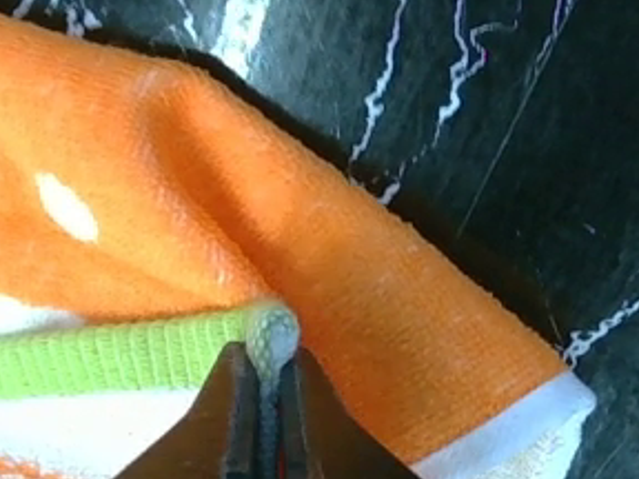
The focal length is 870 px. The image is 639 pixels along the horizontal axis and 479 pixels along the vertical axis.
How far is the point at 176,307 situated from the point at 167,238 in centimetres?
1.6

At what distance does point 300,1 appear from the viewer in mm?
153

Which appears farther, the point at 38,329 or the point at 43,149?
the point at 38,329

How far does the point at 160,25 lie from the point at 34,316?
66 millimetres

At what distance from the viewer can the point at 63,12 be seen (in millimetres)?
167

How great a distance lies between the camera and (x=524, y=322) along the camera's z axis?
0.161 meters

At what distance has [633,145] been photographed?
0.146 metres

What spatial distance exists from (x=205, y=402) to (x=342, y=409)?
0.71 inches

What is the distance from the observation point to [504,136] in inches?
5.95

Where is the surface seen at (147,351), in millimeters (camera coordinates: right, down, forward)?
(-34, 22, 168)

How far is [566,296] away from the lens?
157mm

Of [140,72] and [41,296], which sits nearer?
[140,72]

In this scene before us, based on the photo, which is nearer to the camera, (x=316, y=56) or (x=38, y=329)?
(x=316, y=56)

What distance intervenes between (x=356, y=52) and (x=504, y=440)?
7.3 centimetres

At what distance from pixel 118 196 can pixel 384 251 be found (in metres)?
0.049

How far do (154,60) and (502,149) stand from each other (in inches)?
2.51

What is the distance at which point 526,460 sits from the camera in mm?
156

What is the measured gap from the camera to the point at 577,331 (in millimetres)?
158

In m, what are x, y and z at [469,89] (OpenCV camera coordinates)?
(0.025, -0.026, 0.150)

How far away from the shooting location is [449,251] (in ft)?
0.526

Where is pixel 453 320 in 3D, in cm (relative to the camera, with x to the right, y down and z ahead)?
(2.3, 1.4, 15.3)
